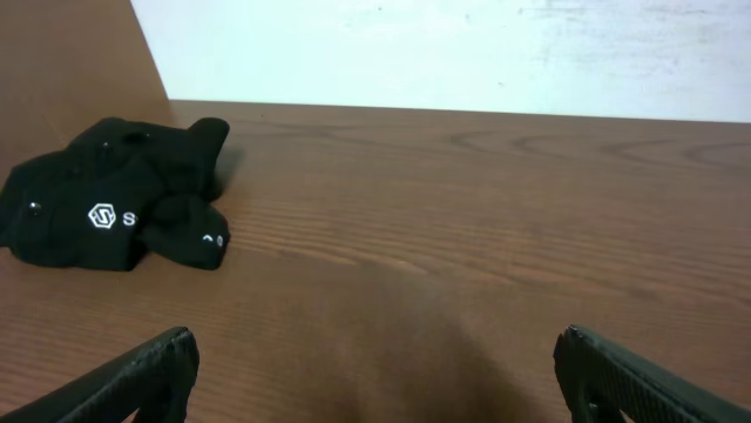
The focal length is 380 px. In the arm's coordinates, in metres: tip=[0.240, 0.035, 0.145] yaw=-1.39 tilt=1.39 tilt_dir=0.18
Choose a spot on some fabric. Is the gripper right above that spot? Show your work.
Fabric: at (106, 200)
Where the gripper would land: below the picture
Offset right in the picture ≈ -0.240 m
Offset up in the picture ≈ 0.215 m
Picture right, in the arm's axes = (cos(yaw), sin(yaw)) = (cos(-1.39), sin(-1.39)) = (0.180, -0.984)
Picture up, in the arm's axes = (-sin(yaw), cos(yaw)) = (0.984, 0.180)
Move = offset right × picture right + offset up × picture up = -0.240 × (0.180, -0.984) + 0.215 × (0.984, 0.180) = (0.168, 0.275) m
Goal = tip + move = (0.240, 0.035) + (0.168, 0.275) = (0.408, 0.310) m
Distance to move = √(0.168² + 0.275²) = 0.322 m
Lined up (within 0.02 m)? 0.322 ≥ 0.02, so no
